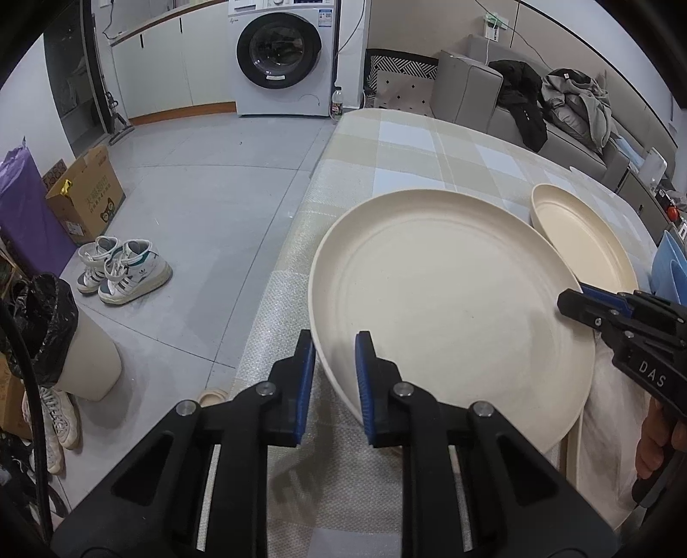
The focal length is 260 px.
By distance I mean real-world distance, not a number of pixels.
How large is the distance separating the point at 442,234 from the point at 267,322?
0.151 meters

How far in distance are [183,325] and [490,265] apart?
913 mm

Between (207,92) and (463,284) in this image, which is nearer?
(463,284)

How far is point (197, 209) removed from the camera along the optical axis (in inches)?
45.06

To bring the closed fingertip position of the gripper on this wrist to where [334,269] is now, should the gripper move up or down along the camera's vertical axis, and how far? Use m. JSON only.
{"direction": "up", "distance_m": 0.037}

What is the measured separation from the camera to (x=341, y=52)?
1.263m

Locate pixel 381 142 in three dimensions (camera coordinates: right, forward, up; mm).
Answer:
(66, 311, 172)

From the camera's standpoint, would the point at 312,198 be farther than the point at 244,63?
No

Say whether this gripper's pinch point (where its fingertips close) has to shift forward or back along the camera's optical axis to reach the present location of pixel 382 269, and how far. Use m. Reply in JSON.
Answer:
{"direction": "forward", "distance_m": 0.048}

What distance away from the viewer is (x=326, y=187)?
23.8 centimetres

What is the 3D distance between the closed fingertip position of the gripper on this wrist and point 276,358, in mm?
35

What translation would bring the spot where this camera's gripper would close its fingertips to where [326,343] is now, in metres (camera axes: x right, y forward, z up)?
(-0.002, 0.006, -0.002)

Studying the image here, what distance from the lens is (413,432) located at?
2.31 inches

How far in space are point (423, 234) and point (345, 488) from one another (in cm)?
18.4

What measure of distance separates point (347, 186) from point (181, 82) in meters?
2.445

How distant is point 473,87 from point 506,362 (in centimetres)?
179.1

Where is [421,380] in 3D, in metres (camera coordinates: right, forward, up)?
(0.050, 0.132, -0.060)

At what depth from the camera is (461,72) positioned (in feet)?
4.037

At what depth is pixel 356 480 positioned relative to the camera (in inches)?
4.04

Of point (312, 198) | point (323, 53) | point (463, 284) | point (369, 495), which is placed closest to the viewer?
point (369, 495)

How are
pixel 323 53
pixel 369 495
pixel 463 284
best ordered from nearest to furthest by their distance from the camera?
pixel 369 495 < pixel 463 284 < pixel 323 53

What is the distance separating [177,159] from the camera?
1424 millimetres

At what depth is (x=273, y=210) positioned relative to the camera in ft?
3.741

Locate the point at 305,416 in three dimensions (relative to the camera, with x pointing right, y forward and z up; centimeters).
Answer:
(-0.9, 7.6, -4.7)

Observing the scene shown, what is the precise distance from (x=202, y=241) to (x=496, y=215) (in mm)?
1085

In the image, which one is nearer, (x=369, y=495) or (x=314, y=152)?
(x=369, y=495)

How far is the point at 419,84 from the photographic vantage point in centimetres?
205.7
